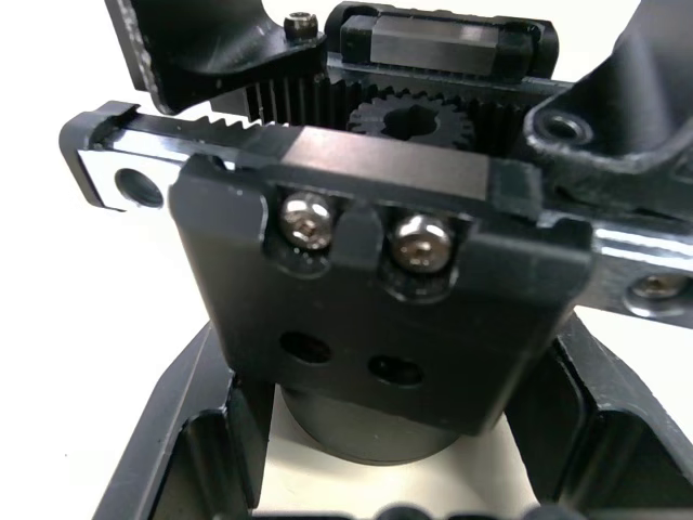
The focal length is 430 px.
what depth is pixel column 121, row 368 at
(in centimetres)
10 centimetres
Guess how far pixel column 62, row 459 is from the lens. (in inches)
3 inches
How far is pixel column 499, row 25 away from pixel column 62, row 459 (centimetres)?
11 centimetres
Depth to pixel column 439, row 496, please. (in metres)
0.08 metres
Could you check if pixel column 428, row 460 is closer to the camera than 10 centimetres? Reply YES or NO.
YES
